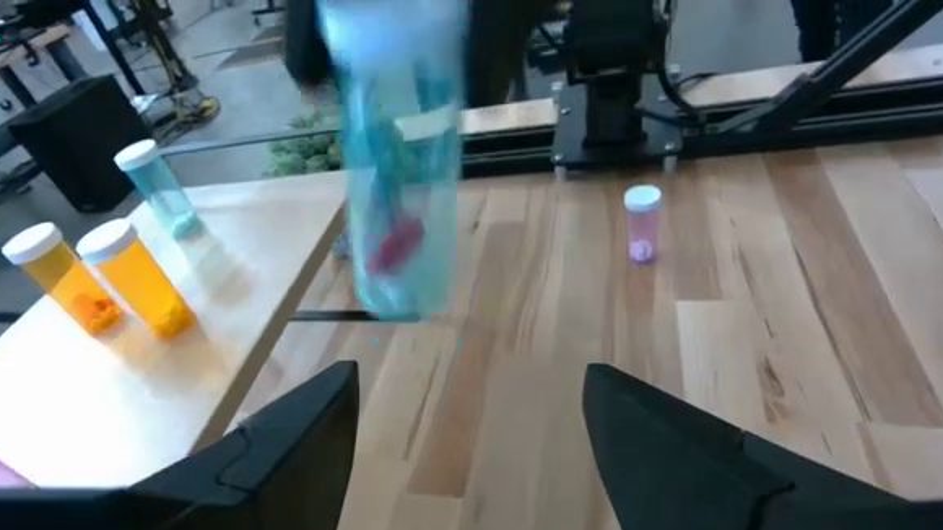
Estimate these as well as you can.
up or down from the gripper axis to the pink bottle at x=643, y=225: down
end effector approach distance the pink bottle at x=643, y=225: 314 mm
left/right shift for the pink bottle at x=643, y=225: right by 154 mm
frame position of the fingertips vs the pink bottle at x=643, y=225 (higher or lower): lower
